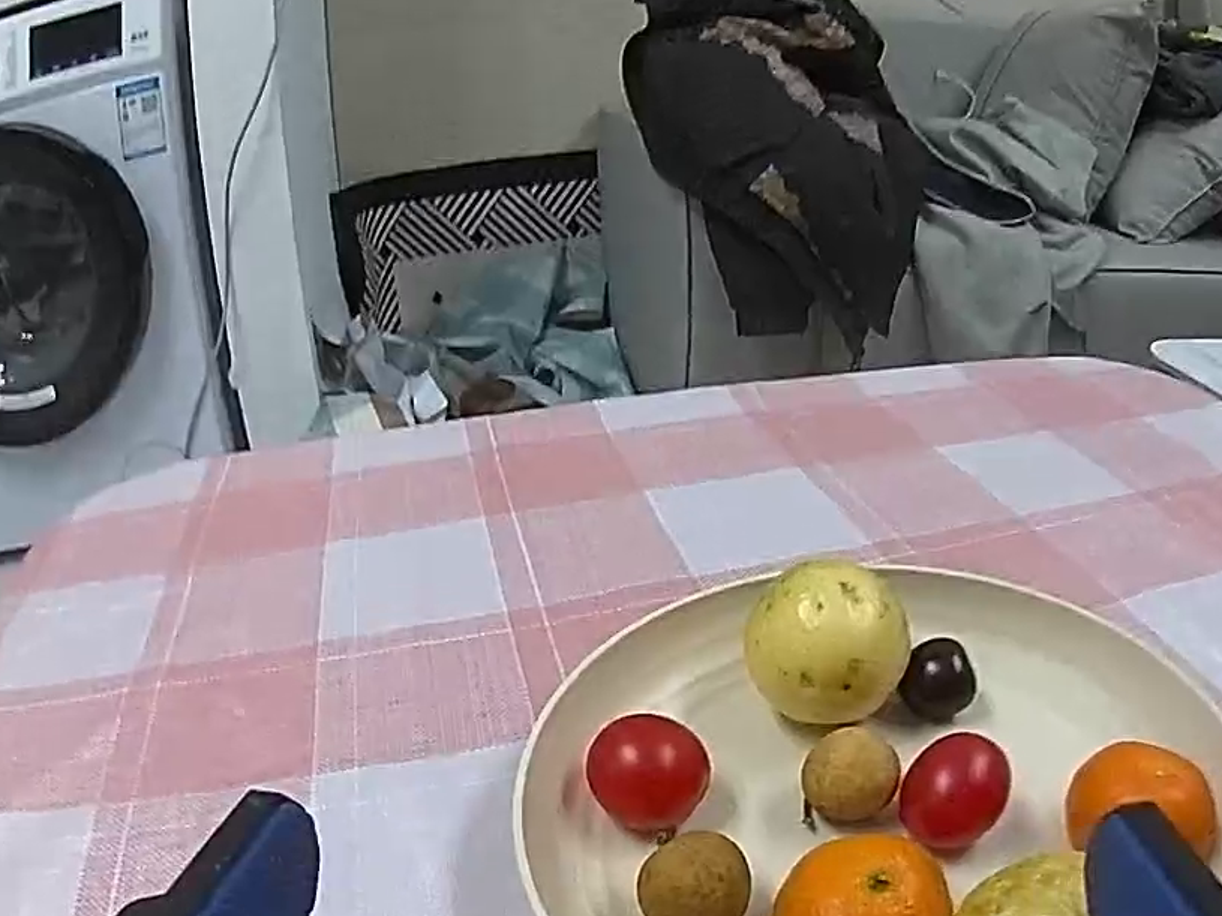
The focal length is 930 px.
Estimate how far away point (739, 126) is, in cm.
100.8
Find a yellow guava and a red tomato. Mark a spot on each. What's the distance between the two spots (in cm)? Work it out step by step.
Yellow guava: at (825, 639), depth: about 24.8 cm
Red tomato: at (646, 769), depth: about 22.6 cm
Offset in the image plane: about 5.6 cm
Depth offset = 24.8 - 22.6 = 2.2 cm
Distance = sqrt(offset in the image plane^2 + depth offset^2) = sqrt(5.6^2 + 2.2^2) = 6.0 cm
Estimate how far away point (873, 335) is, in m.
1.156
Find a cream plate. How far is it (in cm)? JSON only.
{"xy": [1024, 643], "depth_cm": 28.9}
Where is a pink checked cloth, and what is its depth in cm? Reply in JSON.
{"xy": [456, 553], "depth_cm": 37.3}
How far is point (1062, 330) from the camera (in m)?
1.261
